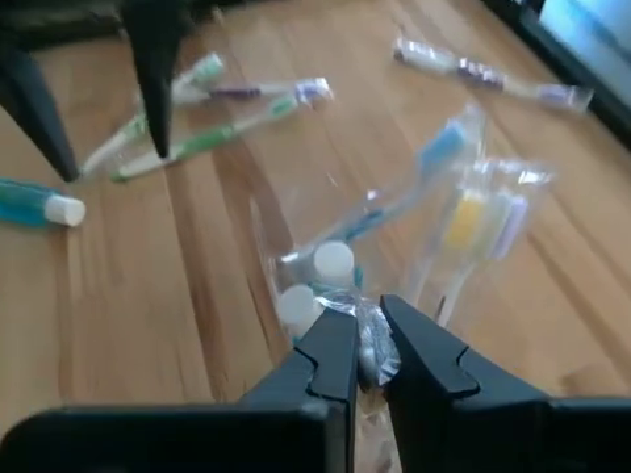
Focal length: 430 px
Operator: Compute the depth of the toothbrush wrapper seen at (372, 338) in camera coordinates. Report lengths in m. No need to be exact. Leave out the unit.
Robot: 0.09
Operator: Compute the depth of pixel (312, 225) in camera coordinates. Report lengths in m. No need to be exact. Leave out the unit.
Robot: 0.35
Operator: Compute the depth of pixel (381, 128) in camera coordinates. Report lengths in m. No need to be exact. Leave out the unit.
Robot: 0.41
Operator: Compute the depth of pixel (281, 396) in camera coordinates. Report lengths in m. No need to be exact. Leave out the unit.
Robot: 0.06
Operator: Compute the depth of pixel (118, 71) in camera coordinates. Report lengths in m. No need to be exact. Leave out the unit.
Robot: 0.47
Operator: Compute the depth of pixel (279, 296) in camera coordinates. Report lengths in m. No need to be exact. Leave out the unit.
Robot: 0.32
